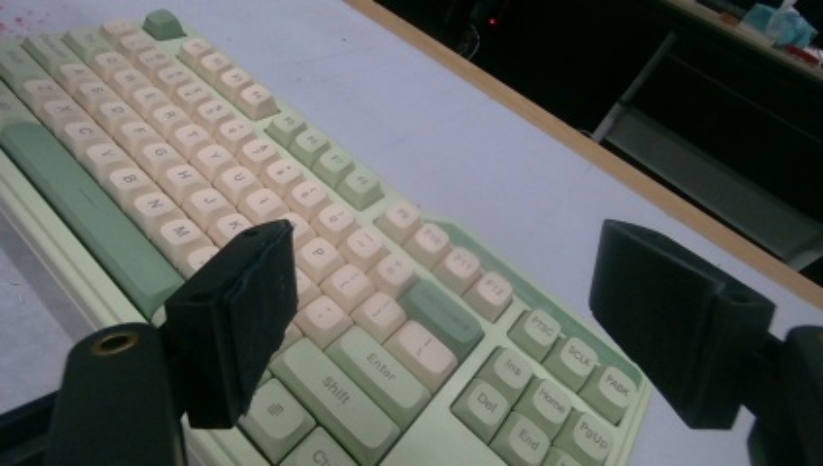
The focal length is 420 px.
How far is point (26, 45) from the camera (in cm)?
22.6
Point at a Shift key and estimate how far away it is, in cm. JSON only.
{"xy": [334, 389], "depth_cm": 14.8}
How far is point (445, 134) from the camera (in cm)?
35.2
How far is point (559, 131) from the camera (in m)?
0.464
